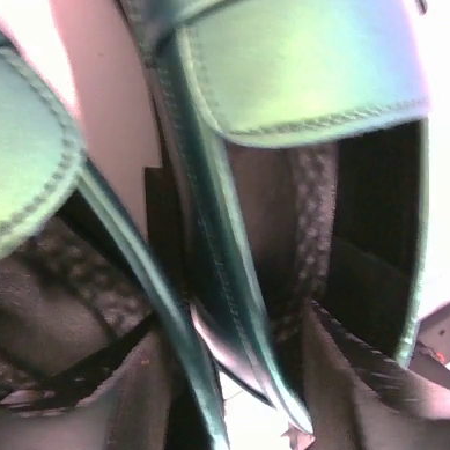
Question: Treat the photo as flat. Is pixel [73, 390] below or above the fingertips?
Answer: Below.

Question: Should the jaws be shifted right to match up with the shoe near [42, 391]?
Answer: Nope.

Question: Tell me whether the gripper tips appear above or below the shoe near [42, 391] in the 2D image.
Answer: Above.

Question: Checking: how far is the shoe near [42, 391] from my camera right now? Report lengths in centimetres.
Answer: 7.7cm.

